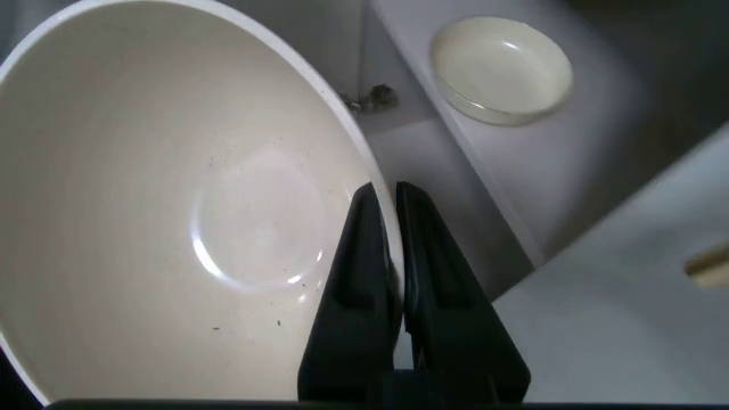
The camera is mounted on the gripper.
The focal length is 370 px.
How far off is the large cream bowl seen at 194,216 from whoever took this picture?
16.6 cm.
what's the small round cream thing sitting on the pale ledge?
a small shallow dish
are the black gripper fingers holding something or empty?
holding something, closed on a rim
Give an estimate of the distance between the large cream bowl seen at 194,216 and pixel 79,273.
4.8 cm.
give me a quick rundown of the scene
A black two-finger gripper has hold of the rim of a big cream bowl that fills the left side of the view. A smaller cream dish sits on a pale shelf-like surface at the upper right. The surroundings are mostly grey and white, with a blurry tan object at the right edge.
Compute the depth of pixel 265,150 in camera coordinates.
15.3 cm.
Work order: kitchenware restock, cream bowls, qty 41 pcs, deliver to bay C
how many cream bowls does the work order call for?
41 pcs
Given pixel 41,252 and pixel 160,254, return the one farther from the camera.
Pixel 160,254.
